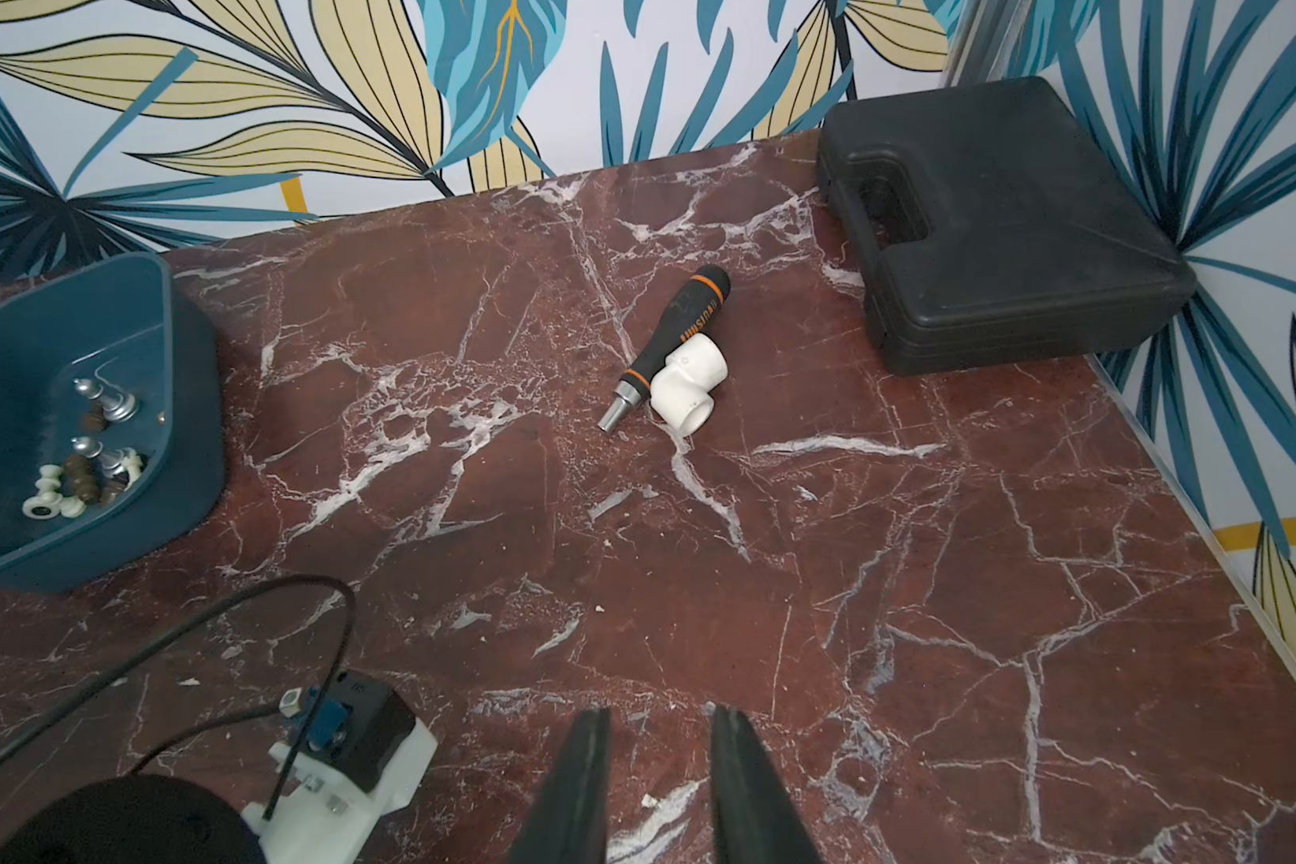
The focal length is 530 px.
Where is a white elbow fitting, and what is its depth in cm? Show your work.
Position in the image: (694, 373)
Opposite edges: (660, 415), (721, 354)
Apparent span = √((721 − 660)² + (415 − 354)²) = 86 px
Actual span ≈ 6.0 cm
Depth = focal length × actual span ÷ apparent span = 530 × 6.0 ÷ 86 = 37.0 cm
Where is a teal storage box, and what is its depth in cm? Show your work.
Position in the image: (110, 320)
Opposite edges: (68, 276), (68, 588)
Apparent span = 588 − 276 = 312 px
Actual span ≈ 24.8 cm
Depth = focal length × actual span ÷ apparent span = 530 × 24.8 ÷ 312 = 42.1 cm
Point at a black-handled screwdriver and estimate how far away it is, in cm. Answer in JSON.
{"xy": [698, 300], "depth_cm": 40.5}
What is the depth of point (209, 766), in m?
0.317
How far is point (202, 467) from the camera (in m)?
0.382
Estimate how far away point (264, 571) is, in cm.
37.2
